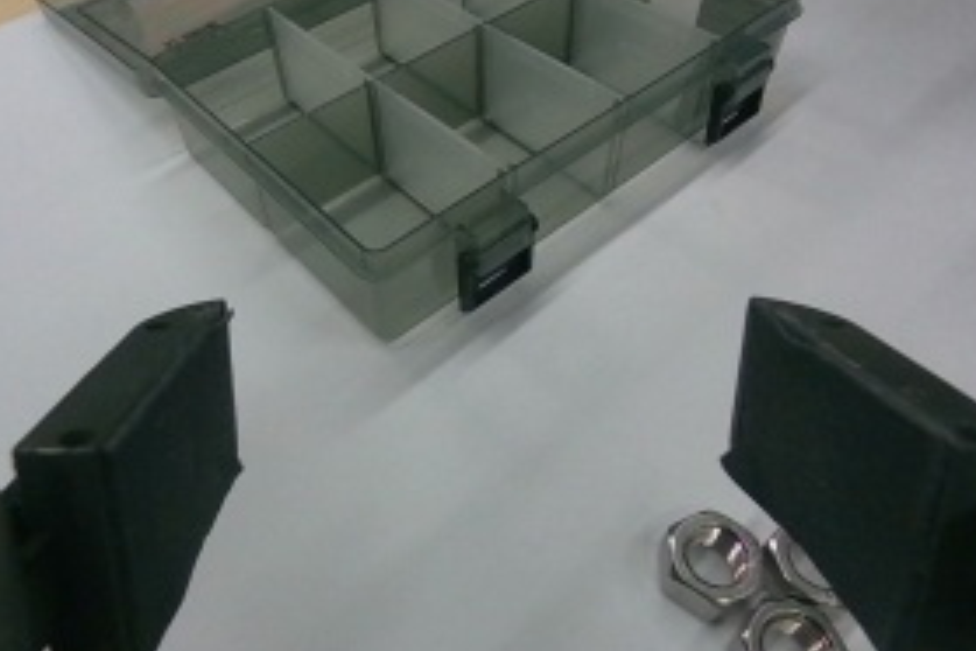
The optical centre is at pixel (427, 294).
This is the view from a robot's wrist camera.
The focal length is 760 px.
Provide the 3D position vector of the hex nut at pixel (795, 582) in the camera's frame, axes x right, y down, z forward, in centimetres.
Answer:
(8.1, 6.3, 16.6)
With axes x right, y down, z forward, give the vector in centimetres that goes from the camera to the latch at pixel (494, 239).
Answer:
(1.9, -1.5, 21.2)
